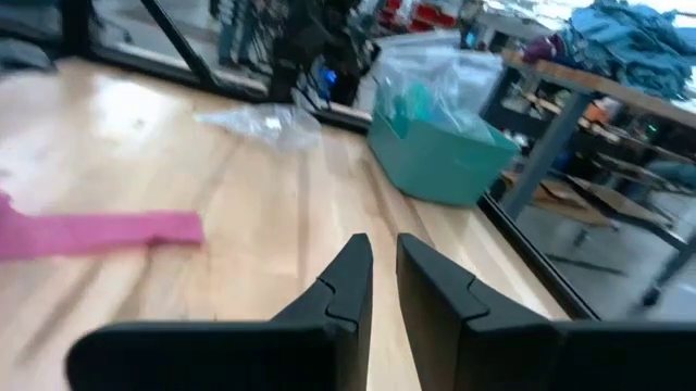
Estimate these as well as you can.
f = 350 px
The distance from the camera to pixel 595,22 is 1595 millimeters.
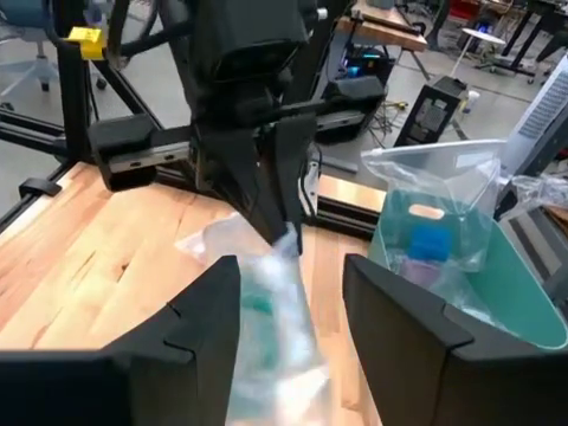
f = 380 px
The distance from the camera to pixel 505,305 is 565 millimeters.
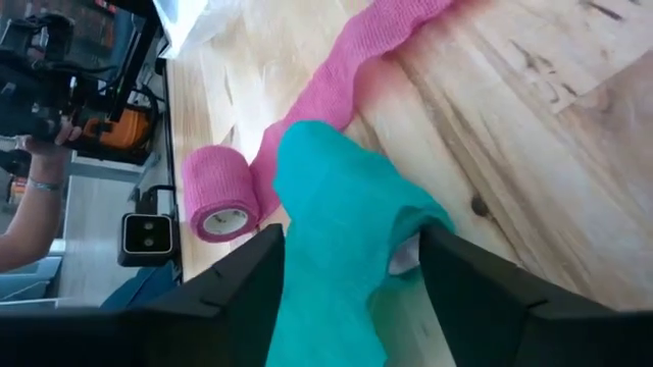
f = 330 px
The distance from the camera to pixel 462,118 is 133 millimeters.
